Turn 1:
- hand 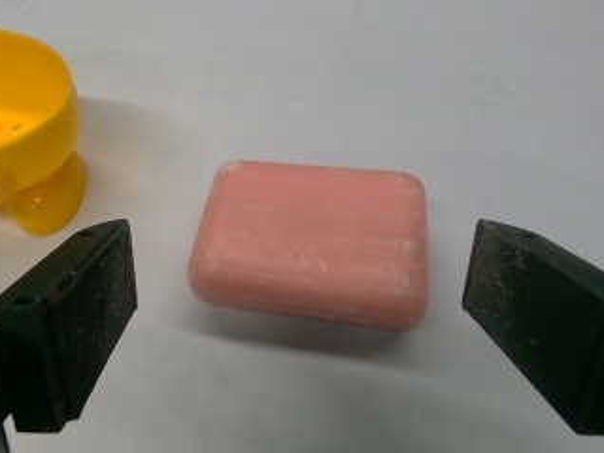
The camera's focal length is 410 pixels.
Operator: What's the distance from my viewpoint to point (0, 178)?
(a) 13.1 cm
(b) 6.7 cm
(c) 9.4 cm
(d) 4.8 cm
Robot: (a) 13.1 cm
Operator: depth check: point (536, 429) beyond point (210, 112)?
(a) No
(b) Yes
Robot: (a) No
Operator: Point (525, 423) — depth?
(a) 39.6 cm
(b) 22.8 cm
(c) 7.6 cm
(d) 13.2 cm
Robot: (d) 13.2 cm
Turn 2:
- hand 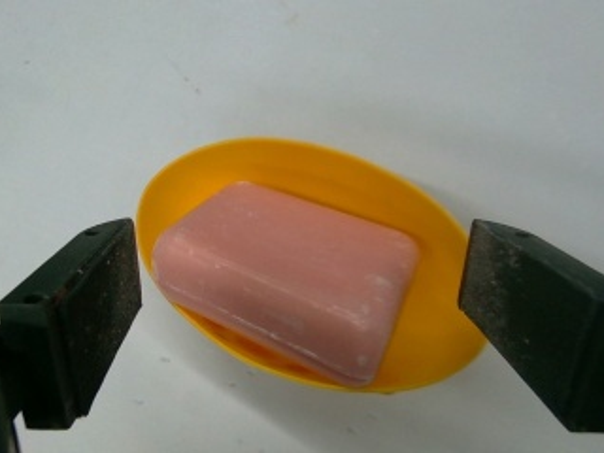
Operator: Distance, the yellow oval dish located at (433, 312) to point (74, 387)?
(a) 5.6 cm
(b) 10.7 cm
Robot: (b) 10.7 cm
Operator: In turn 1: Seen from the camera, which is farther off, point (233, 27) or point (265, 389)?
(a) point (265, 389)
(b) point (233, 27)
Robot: (b) point (233, 27)
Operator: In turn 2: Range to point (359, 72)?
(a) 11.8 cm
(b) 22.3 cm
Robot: (b) 22.3 cm
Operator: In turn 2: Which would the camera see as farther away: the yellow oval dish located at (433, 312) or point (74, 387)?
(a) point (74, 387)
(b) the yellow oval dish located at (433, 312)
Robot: (b) the yellow oval dish located at (433, 312)
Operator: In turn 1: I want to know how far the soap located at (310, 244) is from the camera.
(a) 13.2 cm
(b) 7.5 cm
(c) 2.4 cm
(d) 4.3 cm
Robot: (a) 13.2 cm
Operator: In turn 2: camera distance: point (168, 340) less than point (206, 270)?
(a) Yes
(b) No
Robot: (b) No
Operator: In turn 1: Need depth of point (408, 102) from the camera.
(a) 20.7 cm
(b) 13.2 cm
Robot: (a) 20.7 cm
